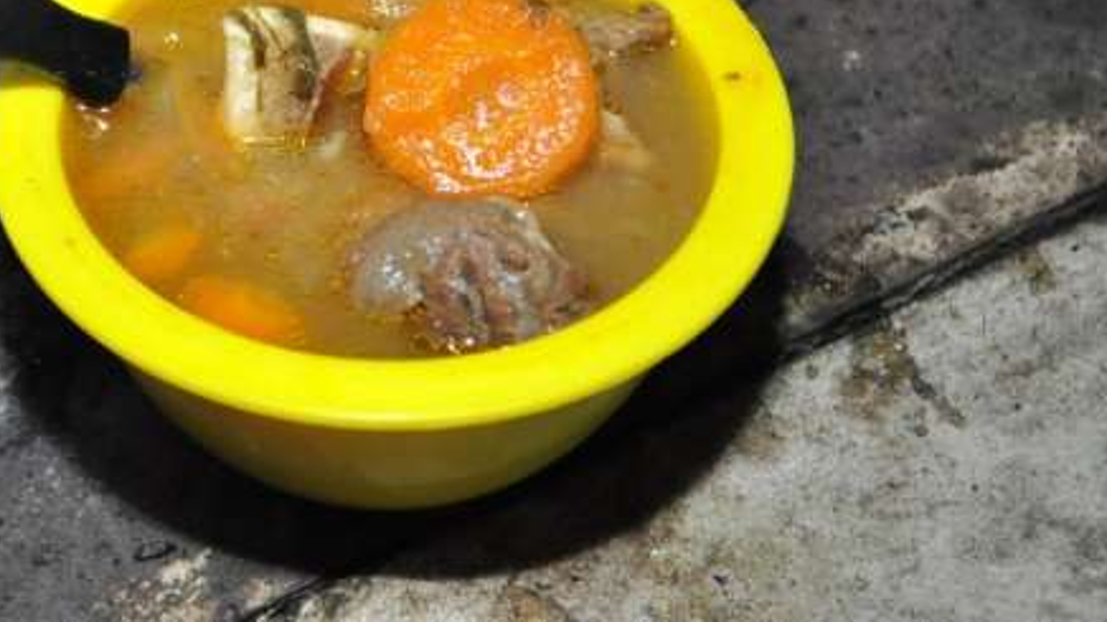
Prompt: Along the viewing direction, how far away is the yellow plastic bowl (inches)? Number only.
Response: 17.1

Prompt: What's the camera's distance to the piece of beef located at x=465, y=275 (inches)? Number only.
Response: 17.8

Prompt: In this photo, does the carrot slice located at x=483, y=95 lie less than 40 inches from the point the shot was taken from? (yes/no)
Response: yes

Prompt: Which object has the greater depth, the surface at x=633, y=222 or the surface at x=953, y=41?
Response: surface at x=953, y=41

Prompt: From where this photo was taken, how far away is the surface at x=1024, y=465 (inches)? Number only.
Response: 19.9

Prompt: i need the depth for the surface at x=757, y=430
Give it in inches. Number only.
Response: 20.3

